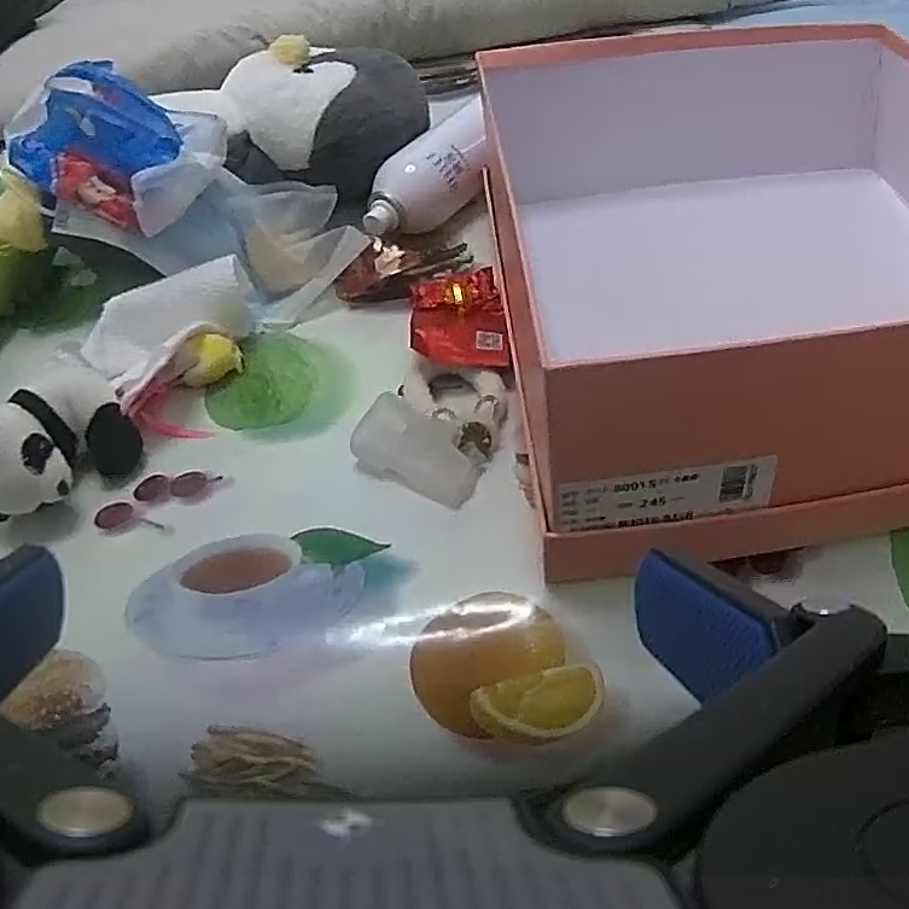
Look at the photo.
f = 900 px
From the camera's view, which of the two is not the leftmost: the orange shoebox or the white spray bottle at pixel <433, 180>? the orange shoebox
Scanning the image column by column from right to left, which do you reach first, the white spray bottle at pixel <433, 180> or the orange shoebox? the orange shoebox
If a grayscale depth render shows close things white and distant things black, which would be blacker, the white spray bottle at pixel <433, 180> or the orange shoebox? the white spray bottle
